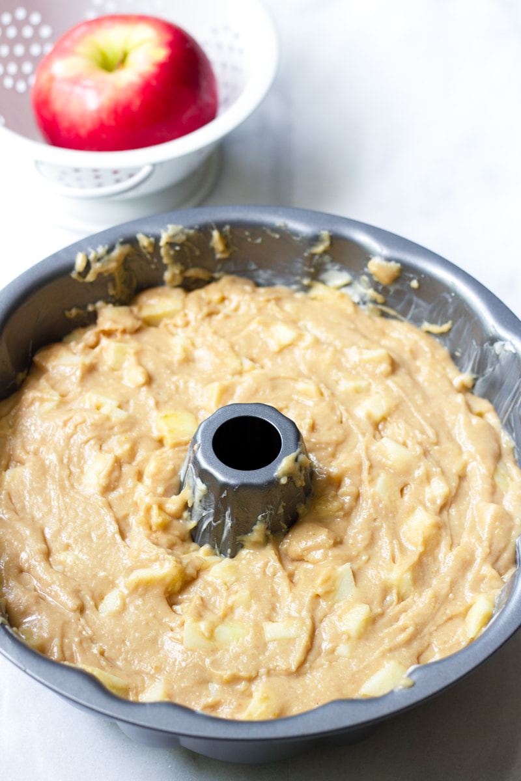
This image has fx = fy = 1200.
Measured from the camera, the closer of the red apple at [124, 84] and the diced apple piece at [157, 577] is the diced apple piece.
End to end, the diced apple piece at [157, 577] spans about 2.1cm.
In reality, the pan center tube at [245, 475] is 5.6cm wide.
